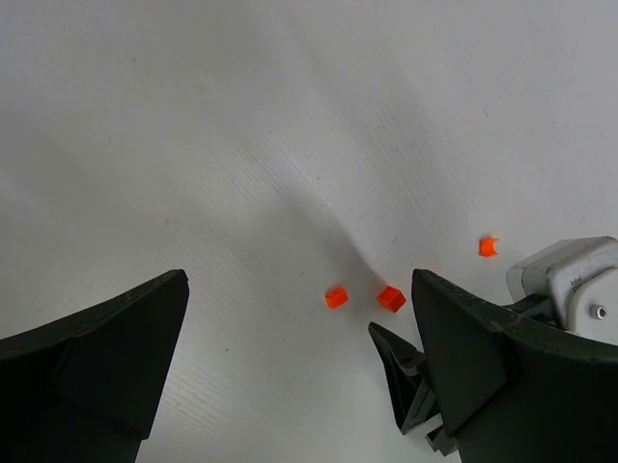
1. Left/right offset of the small orange brick near [391, 298] with respect to the end effector? Use a full sentence.
To line the gripper up with the small orange brick near [391, 298], it needs to move 72 mm right.
2. Along the approach axis only, how far from the fingertips to the small orange brick near [391, 298]? Use a full sentence.
The forward distance from the fingertips along the approach axis to the small orange brick near [391, 298] is 76 mm.
